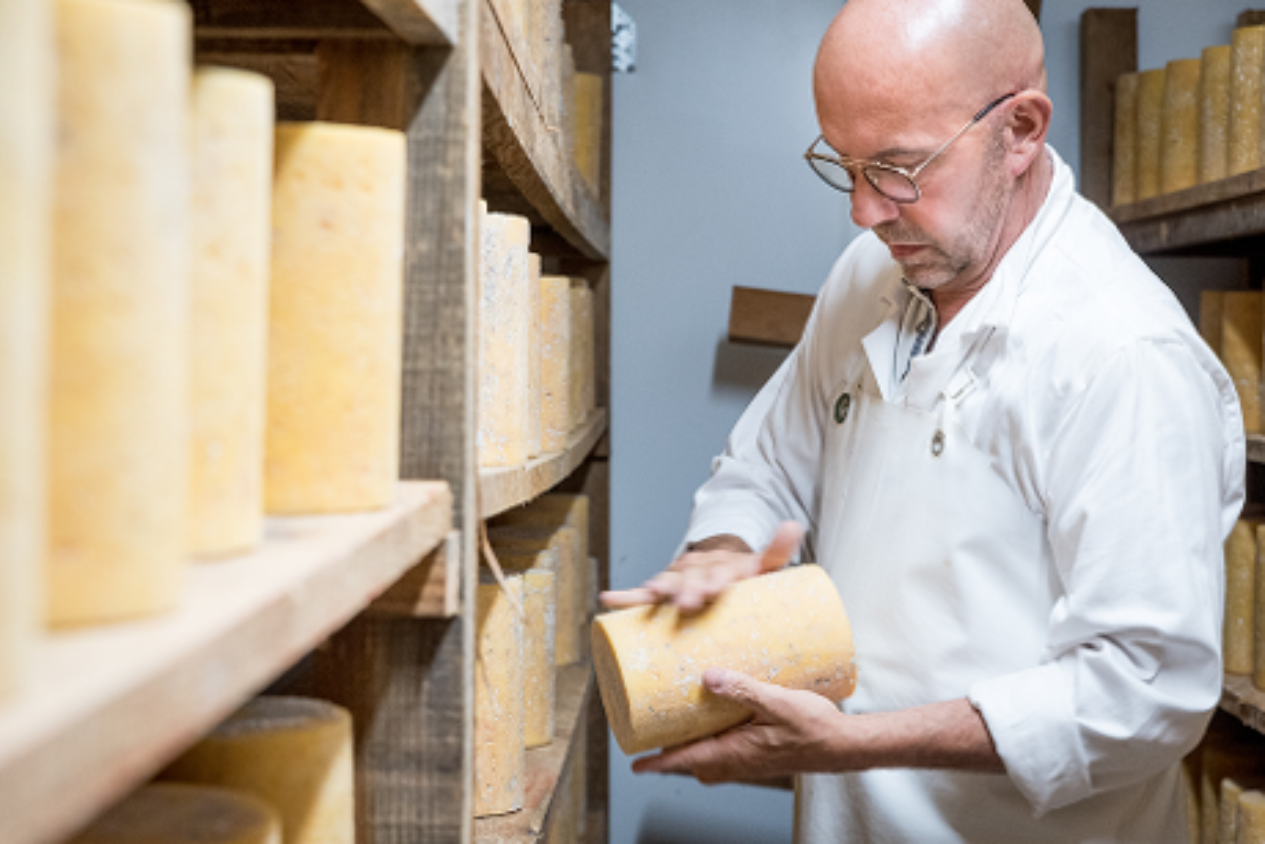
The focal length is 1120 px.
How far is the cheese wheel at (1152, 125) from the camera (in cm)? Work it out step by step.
Endpoints: (1151, 69), (1146, 198)
Physical span ≈ 31.6 cm
Span in the image = √((1151 - 1146)² + (198 - 69)²) = 129 px
Distance = focal length · physical span / span in the image = 1120 · 31.6 / 129 = 274.4 cm
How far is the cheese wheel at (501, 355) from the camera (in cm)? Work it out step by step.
Endpoints: (504, 214), (502, 467)
Physical span ≈ 27.1 cm
Span in the image = √((504 - 502)² + (467 - 214)²) = 253 px
Distance = focal length · physical span / span in the image = 1120 · 27.1 / 253 = 120.0 cm
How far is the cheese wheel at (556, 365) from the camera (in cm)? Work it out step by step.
Endpoints: (555, 276), (557, 450)
Physical span ≈ 25.8 cm
Span in the image = √((557 - 555)² + (450 - 276)²) = 174 px
Distance = focal length · physical span / span in the image = 1120 · 25.8 / 174 = 166.1 cm
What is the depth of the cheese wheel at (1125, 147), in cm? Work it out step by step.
Endpoints: (1126, 73), (1123, 205)
Physical span ≈ 33.3 cm
Span in the image = √((1126 - 1123)² + (205 - 73)²) = 132 px
Distance = focal length · physical span / span in the image = 1120 · 33.3 / 132 = 282.5 cm
